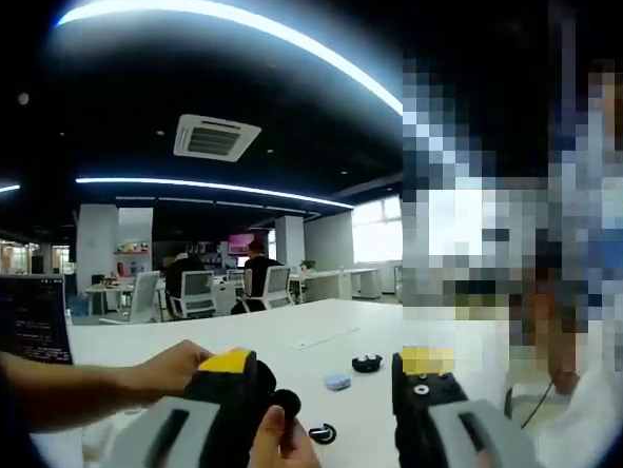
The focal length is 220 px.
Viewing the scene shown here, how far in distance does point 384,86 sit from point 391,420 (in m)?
2.18

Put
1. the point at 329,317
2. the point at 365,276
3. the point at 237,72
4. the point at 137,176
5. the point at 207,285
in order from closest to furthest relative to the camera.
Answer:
the point at 329,317
the point at 237,72
the point at 207,285
the point at 137,176
the point at 365,276

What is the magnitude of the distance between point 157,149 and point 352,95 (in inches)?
101.14

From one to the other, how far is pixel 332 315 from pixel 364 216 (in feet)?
16.21

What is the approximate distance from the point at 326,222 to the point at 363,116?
4350mm

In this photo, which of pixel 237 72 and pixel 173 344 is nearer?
pixel 173 344

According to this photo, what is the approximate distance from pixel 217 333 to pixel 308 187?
13.771ft

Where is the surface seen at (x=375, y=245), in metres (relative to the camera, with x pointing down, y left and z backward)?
(0.270, -1.607, -5.419)

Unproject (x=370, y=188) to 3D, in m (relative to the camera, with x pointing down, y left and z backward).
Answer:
(-1.052, -1.329, -4.871)

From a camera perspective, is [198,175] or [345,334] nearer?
[345,334]

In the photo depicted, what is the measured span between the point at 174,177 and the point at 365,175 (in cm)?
359.5

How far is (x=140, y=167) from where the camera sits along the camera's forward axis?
2.64 meters

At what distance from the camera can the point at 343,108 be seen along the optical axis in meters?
2.23

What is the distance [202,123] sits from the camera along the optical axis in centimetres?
187.0

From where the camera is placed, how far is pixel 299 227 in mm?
6691

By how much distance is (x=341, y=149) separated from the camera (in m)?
3.20

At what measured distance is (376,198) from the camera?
555.8 centimetres

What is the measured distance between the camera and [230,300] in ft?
9.84

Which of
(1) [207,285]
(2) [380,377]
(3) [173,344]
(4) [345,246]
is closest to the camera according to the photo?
(2) [380,377]

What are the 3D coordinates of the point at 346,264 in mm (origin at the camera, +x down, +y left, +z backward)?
(810, -938, -5934)

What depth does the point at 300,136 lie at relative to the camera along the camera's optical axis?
2.77 meters

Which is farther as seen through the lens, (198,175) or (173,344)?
(198,175)

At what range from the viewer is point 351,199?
227.27 inches
